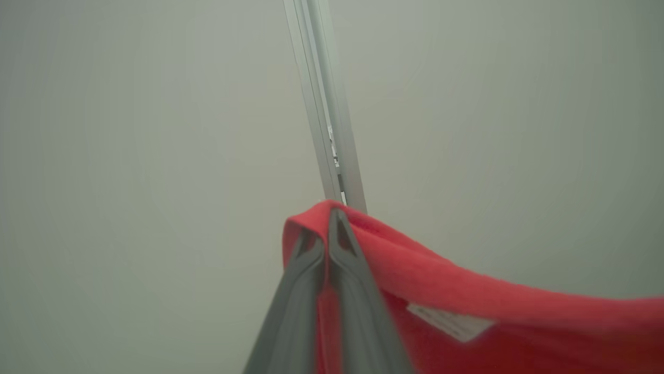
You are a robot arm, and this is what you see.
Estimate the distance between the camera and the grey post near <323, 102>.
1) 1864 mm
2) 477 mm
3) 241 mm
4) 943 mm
2
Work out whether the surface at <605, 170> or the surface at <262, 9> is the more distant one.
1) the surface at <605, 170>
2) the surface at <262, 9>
1
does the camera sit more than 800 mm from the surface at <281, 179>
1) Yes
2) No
2
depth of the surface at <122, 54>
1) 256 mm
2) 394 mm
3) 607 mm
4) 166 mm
2
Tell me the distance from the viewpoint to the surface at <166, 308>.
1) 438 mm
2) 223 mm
1
